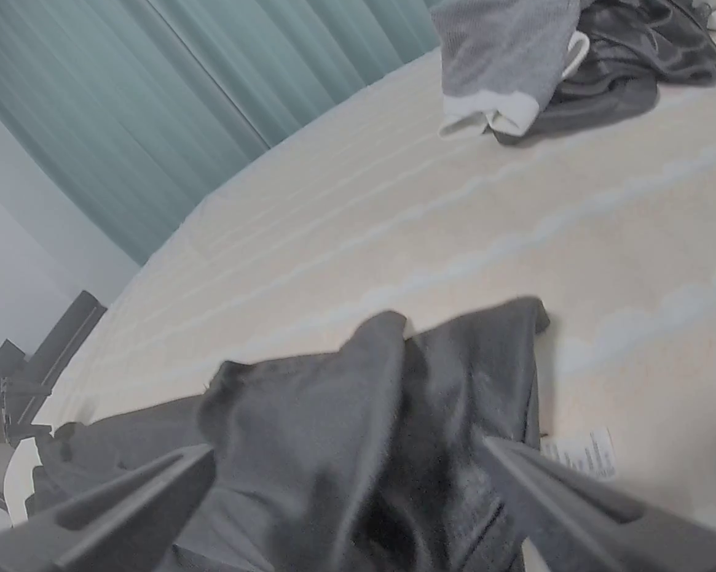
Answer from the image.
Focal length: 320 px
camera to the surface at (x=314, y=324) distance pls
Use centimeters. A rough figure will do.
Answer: 22 centimeters, roughly.
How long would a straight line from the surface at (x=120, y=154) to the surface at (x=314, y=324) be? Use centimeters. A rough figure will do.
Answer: Roughly 223 centimeters.
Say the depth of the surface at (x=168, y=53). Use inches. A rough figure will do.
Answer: Its depth is about 49 inches.
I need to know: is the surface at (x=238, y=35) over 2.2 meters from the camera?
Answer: No.
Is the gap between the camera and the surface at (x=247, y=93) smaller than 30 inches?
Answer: No.
